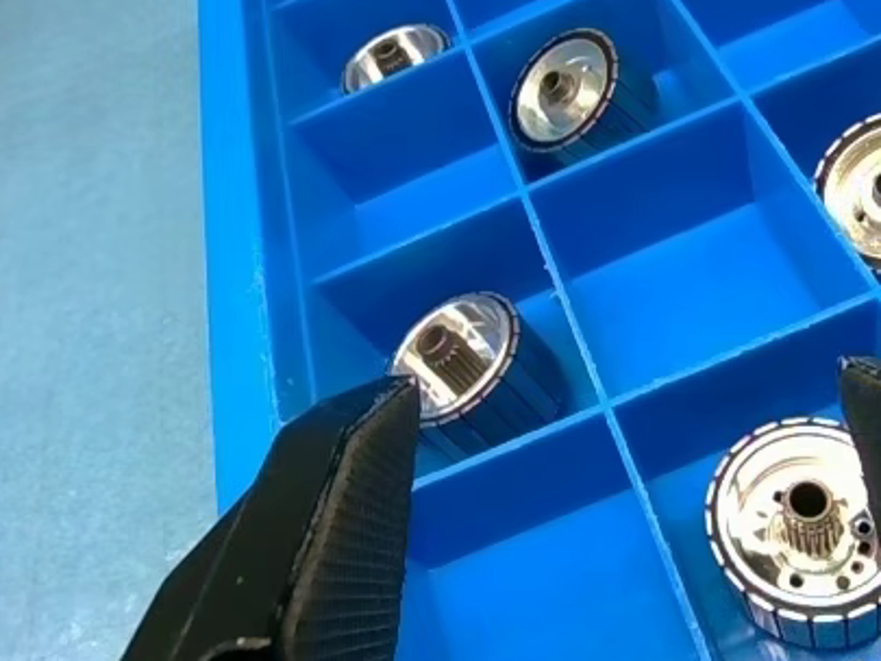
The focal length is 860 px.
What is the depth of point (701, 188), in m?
0.20
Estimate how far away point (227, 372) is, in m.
0.17
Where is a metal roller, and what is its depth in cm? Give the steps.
Position in the image: (790, 527)
Edges: (765, 427), (821, 648)
Apparent span = sqrt((821 - 765)^2 + (648 - 427)^2) = 228 px
Actual span: about 3.8 cm
Distance = focal length * actual span / apparent span = 860 * 3.8 / 228 = 14.3 cm
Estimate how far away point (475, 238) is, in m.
0.20
